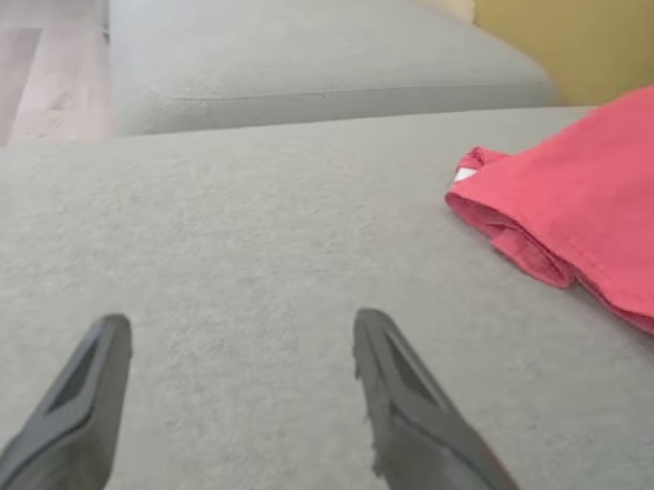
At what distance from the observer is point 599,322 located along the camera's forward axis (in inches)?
10.94

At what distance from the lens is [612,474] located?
0.215 meters

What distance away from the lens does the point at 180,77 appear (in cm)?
65.8

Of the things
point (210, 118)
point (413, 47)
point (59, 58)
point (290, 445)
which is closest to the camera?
point (290, 445)

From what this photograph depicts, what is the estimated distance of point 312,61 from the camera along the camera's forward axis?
70.4 cm

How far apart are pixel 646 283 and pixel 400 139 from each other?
211 millimetres

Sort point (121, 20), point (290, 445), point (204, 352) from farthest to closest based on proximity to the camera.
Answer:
point (121, 20) → point (204, 352) → point (290, 445)

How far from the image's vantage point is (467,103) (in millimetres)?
737

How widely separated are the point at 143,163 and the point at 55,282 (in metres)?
0.142

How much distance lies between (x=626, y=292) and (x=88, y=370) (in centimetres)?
24.9

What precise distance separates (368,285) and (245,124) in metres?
0.419

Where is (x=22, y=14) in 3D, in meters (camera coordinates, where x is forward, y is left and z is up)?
(2.318, 1.286, 0.988)

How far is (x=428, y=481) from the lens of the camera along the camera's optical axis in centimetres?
7.7

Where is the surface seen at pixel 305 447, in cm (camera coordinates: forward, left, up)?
(20.4, 0.8, -7.3)

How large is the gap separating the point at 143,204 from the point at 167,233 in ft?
0.126

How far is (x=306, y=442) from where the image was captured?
0.206 m

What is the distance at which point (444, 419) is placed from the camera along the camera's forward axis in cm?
8.0

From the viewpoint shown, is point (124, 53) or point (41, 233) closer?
point (41, 233)

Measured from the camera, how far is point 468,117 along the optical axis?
0.502 metres

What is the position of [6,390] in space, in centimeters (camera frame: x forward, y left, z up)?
(20.5, 12.4, -5.6)

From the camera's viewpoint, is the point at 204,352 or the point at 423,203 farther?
the point at 423,203

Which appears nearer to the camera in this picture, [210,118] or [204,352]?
[204,352]

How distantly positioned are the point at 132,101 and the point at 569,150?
51.1 centimetres
